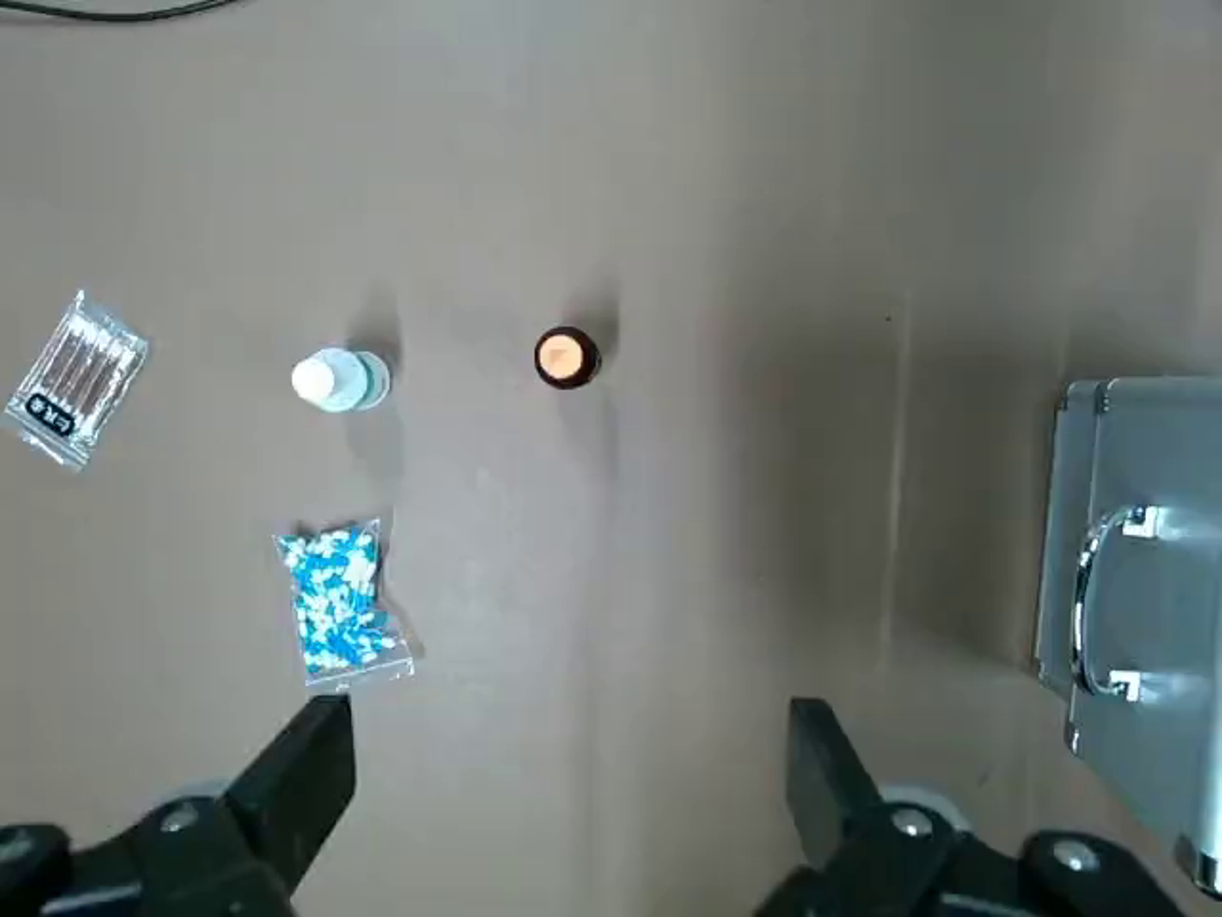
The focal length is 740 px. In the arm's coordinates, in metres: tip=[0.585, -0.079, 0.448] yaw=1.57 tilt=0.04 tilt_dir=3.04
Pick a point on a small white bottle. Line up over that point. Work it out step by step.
Small white bottle: pixel (340, 381)
Where the gripper would land: (611, 482)
Gap right in the image ~ -0.188 m
Gap up in the image ~ 0.081 m
Image right, in the arm's axes = (cos(yaw), sin(yaw)) = (cos(1.57), sin(1.57)) = (0.001, 1.000)
Image up, in the arm's axes = (-sin(yaw), cos(yaw)) = (-1.000, 0.001)
Move = gap right * image right + gap up * image up = -0.188 * (0.001, 1.000) + 0.081 * (-1.000, 0.001) = (-0.081, -0.188) m
Target = tip + move = (0.585, -0.079) + (-0.081, -0.188) = (0.504, -0.267) m
Distance to move = sqrt((-0.081)**2 + (-0.188)**2) = 0.205 m
Lined up before moving (within 0.02 m)? 0.205 >= 0.02, so no
